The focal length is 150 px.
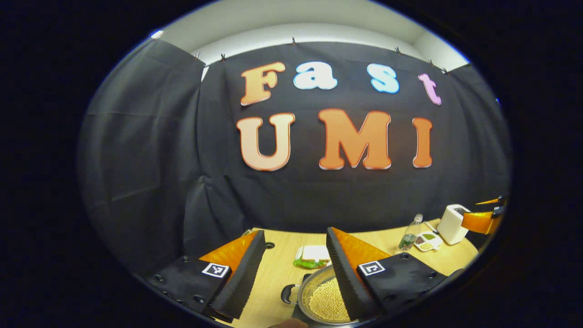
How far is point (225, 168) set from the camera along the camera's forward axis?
2.534ft

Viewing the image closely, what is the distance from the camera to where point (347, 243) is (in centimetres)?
9.4

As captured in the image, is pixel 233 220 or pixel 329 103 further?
pixel 233 220

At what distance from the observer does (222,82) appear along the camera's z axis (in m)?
0.68

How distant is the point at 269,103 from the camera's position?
610 mm

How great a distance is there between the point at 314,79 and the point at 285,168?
0.47 m

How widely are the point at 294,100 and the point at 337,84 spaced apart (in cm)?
20.3

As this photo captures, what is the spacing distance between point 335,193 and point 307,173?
0.16 meters

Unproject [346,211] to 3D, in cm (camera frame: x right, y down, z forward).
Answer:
(24.6, 23.1, 58.0)

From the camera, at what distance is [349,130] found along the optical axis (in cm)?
52.5

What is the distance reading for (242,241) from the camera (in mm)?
99

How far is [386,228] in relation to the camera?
53.3 centimetres

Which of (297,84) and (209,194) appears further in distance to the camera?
(209,194)

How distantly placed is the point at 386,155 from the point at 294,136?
0.40 metres

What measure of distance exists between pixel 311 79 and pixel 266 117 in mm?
289

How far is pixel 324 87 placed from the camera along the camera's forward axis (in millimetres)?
523

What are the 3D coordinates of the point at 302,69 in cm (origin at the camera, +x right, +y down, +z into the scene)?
(5.3, -49.5, 53.3)

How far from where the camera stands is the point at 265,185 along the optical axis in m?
0.69

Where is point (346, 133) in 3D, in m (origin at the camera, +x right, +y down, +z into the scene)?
(0.219, -0.142, 0.531)

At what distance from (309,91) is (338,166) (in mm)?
384
